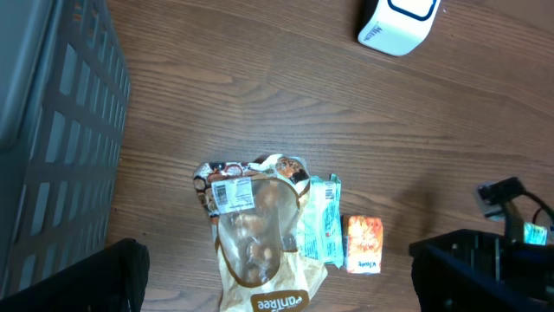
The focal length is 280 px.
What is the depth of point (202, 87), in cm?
37.1
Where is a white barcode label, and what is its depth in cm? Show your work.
Location: (231, 191)
Edges: (215, 198), (251, 192)
Apparent span = √((251 − 215)² + (198 − 192)²) = 36 px
Physical span ≈ 4.6 cm
Distance = focal length × physical span / apparent span = 280 × 4.6 / 36 = 35.8 cm
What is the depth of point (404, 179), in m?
0.44
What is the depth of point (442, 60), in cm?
47.6
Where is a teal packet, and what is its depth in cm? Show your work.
Location: (318, 228)
Edges: (317, 176), (320, 260)
Apparent span = √((320 − 317)² + (260 − 176)²) = 84 px
Physical span ≈ 10.9 cm
Distance = focal length × physical span / apparent span = 280 × 10.9 / 84 = 36.3 cm
